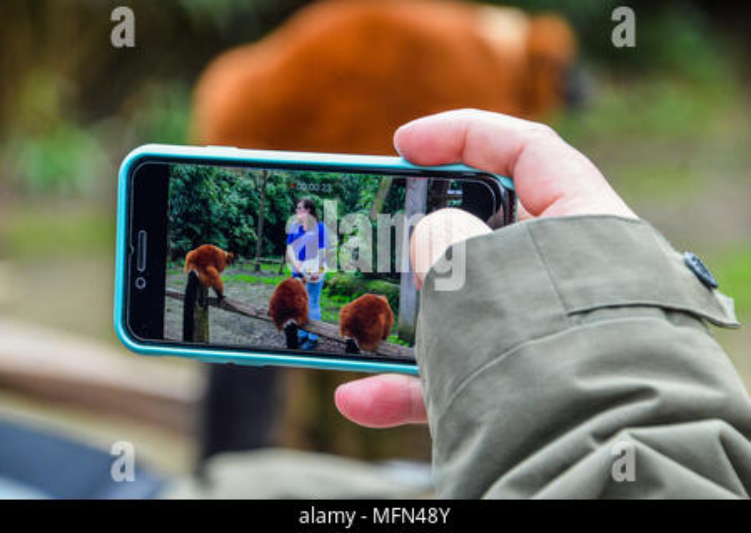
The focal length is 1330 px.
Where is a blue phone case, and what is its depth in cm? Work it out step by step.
Pixel: (259, 161)
Opposite edges: (115, 268), (513, 187)
Span in the image = √((513 - 115)² + (268 - 187)²) = 406 px
True span ≈ 13.4 cm
Distance from the camera = focal length × true span / span in the image = 1330 × 13.4 / 406 = 43.9 cm
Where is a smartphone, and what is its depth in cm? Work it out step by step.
Pixel: (279, 253)
Opposite edges: (115, 269), (513, 219)
Span in the image = √((513 - 115)² + (269 - 219)²) = 401 px
True span ≈ 13.4 cm
Distance from the camera = focal length × true span / span in the image = 1330 × 13.4 / 401 = 44.4 cm
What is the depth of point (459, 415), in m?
0.330
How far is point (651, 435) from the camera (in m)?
0.312
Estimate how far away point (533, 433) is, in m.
0.318
